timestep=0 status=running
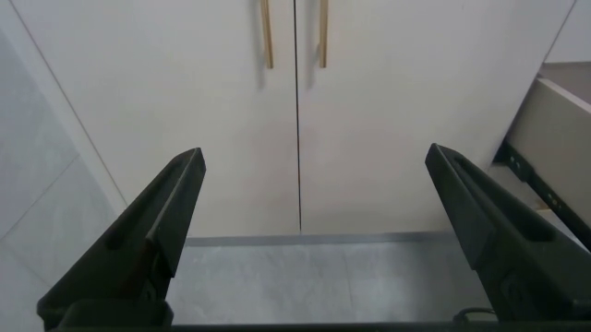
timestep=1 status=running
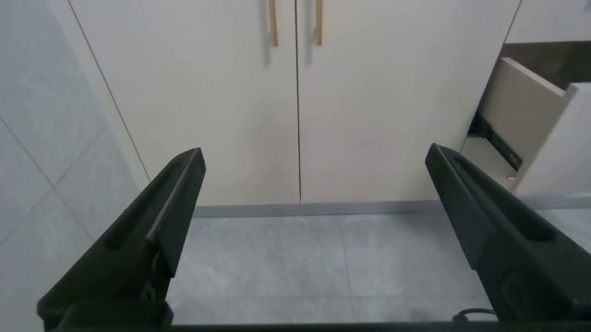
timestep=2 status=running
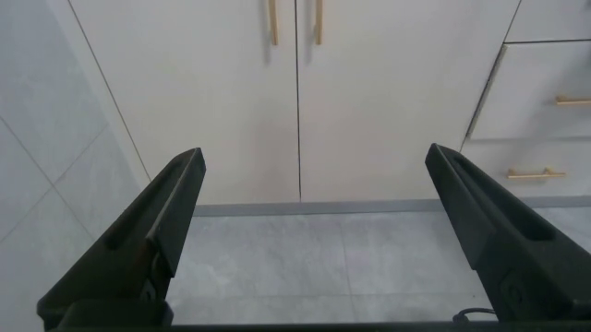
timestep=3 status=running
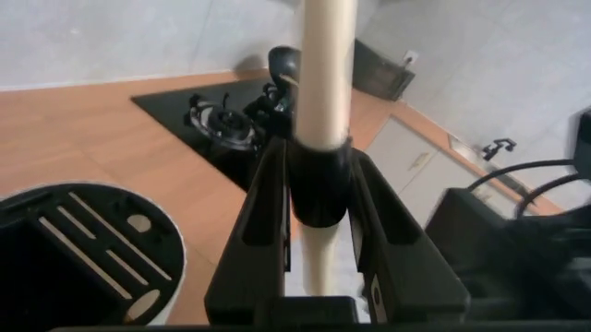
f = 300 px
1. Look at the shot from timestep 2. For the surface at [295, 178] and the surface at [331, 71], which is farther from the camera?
The surface at [295, 178].
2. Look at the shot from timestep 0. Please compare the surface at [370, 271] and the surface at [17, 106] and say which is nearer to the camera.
The surface at [17, 106].
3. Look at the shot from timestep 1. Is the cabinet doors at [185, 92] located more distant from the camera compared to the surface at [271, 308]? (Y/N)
N.
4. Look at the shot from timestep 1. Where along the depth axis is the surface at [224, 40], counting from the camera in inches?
21.8 inches.
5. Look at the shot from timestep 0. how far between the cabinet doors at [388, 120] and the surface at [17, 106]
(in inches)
23.3 inches.
